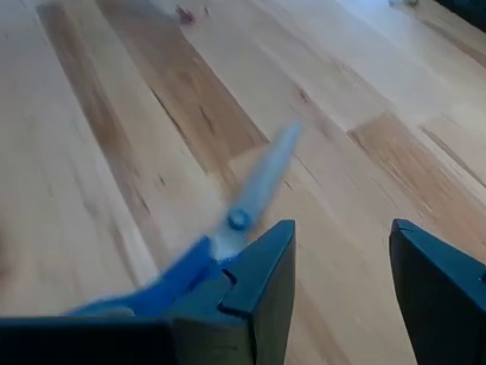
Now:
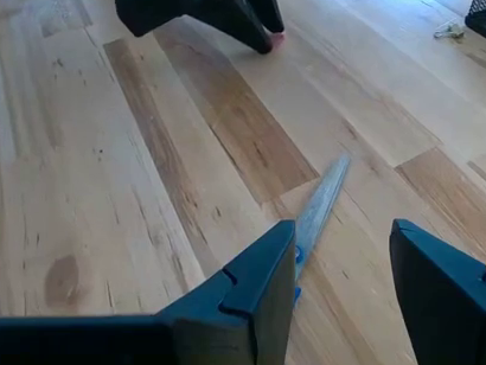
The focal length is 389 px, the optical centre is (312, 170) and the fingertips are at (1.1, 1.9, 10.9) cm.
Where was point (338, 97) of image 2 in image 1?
[289, 62]
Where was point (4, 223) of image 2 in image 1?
out of view
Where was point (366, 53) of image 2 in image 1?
[320, 18]
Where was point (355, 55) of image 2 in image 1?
[308, 19]
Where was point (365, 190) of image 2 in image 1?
[316, 155]
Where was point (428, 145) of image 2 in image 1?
[380, 109]
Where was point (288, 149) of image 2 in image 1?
[236, 115]
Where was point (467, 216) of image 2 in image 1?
[417, 178]
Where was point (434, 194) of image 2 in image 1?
[385, 158]
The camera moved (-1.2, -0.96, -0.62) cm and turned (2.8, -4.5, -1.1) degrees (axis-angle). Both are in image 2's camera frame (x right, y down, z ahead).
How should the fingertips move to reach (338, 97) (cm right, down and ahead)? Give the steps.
In image 1: (289, 62)
Lens distortion: small
Without the rotation = (289, 62) rotated by (-2.8, 4.5, 1.1) degrees = (322, 82)
Shift in x = 322 - 338 = -16 px
Pixels from centre = 322 - 312 = 10 px
Depth = (focal length × move right - pixels from centre × move ahead) / shift = (389 × (-1.2) - 10 × (-0.62)) / (-16) = (-466.8 - (-6.2)) / (-16) = -460.6 / (-16) = 28.8 cm
Right of the camera = (x - centre x) × depth / focal length = (338 - 312) × 28.8 / 389 = 1.9 cm
Down from the camera = (y - centre y) × depth / focal length = (97 - 170) × 28.8 / 389 = -5.4 cm
From the fingertips = (right, down, depth) - fingertips = (1.9, -5.4, 28.8) - (1.1, 1.9, 10.9) = (0.8, -7.3, 17.9) cm
Is that point where the fingertips would close? no
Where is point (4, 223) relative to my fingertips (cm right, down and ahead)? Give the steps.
In image 1: out of view, so can't triangulate
Depth ≈ 22.3 cm
Right of the camera ≈ -17.9 cm
Down from the camera ≈ 3.1 cm
From the fingertips = (right, down, depth) - fingertips = (-17.9, 3.1, 22.3) - (1.1, 1.9, 10.9) = (-19.0, 1.2, 11.4) cm
Is that point where the fingertips would close? no
